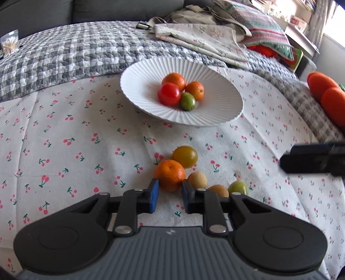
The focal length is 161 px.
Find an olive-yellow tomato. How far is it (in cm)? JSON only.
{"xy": [185, 156], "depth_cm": 19.1}
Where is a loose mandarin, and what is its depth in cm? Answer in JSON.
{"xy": [169, 175], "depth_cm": 16.0}
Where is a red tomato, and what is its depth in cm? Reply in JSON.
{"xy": [169, 94], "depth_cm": 24.4}
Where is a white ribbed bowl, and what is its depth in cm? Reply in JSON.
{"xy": [215, 101], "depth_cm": 28.1}
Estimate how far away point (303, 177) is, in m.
0.224
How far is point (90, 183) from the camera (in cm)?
16.5
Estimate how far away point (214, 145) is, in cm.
23.7
